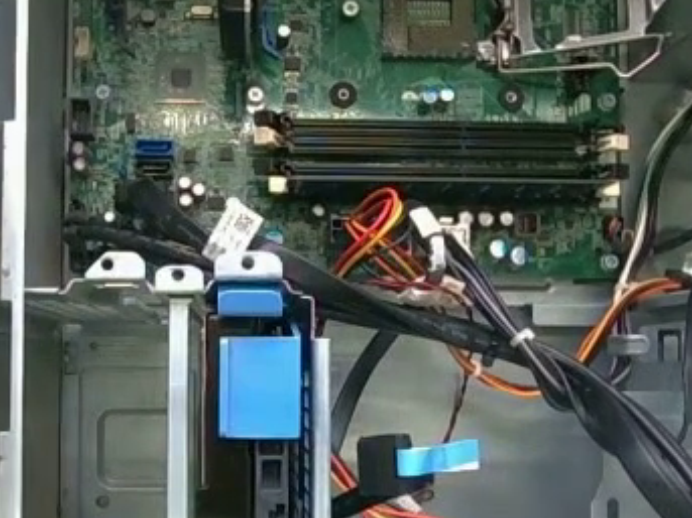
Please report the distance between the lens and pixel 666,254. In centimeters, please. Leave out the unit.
38.3
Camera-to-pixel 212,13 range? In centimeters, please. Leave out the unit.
35.9
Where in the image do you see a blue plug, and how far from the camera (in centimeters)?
428,458, 18.7 cm
